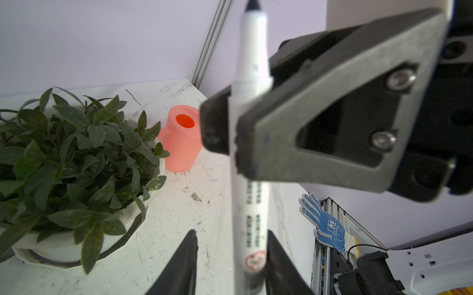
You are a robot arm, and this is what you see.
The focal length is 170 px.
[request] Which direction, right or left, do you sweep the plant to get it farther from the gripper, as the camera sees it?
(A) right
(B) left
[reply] (B) left
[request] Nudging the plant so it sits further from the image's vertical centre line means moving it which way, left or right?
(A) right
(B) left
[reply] (B) left
